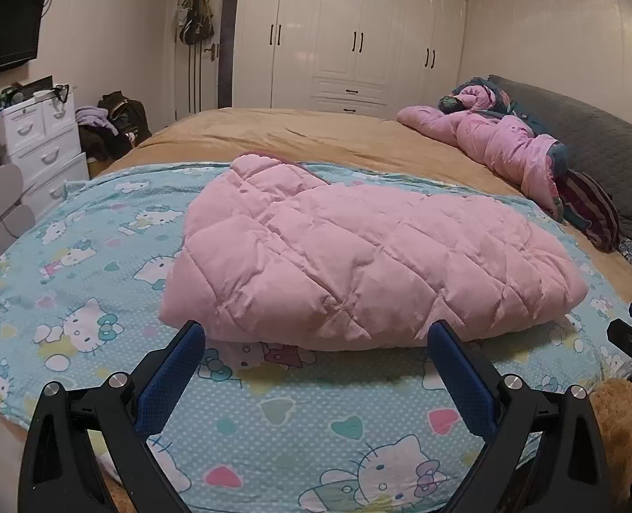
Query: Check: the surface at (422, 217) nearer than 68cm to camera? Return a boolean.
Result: True
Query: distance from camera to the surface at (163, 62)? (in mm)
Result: 2223mm
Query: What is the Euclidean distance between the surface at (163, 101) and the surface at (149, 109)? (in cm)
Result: 38.3cm
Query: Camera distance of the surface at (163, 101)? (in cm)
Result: 251.8cm
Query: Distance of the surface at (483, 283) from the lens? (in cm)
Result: 26.0cm
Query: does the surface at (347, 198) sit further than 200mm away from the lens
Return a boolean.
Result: True
